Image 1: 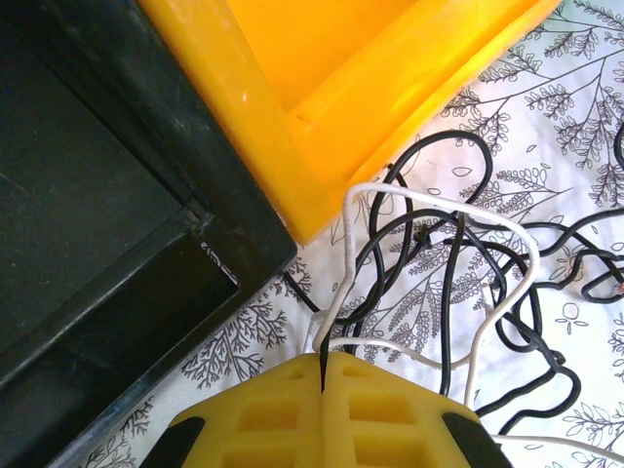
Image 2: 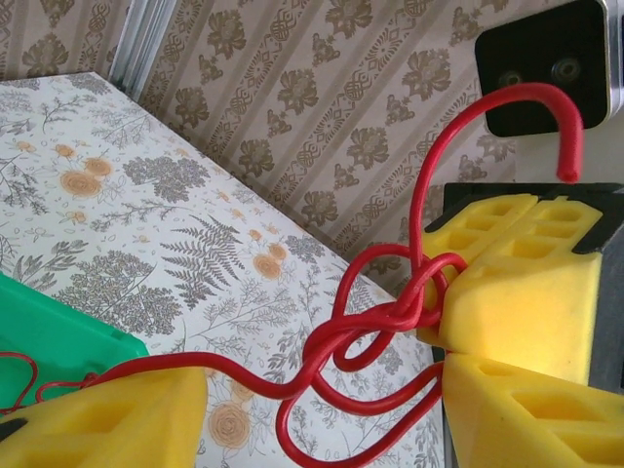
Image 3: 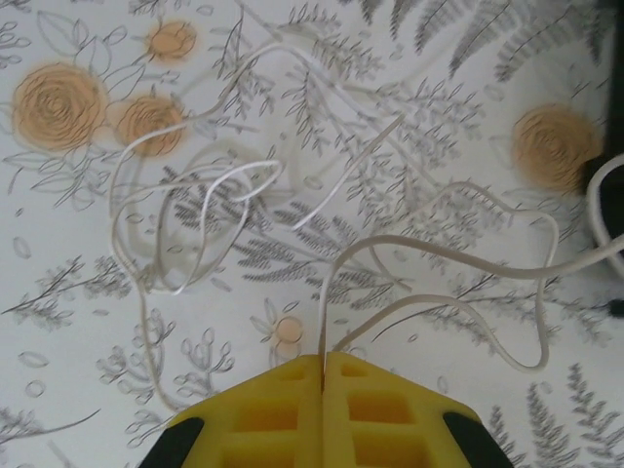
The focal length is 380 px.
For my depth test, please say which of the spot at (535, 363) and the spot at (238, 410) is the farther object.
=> the spot at (535, 363)
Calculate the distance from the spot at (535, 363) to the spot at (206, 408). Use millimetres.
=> 142 mm
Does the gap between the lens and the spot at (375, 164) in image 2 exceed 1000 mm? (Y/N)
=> N
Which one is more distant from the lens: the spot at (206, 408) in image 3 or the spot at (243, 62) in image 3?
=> the spot at (243, 62) in image 3
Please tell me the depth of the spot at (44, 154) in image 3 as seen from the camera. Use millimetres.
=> 159 mm
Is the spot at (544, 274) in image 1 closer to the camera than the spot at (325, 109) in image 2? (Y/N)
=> Y
